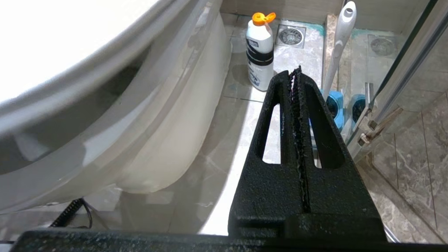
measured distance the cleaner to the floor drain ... 29.0 cm
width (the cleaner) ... 7.0 cm
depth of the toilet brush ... 44.7 cm
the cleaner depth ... 70.7 cm
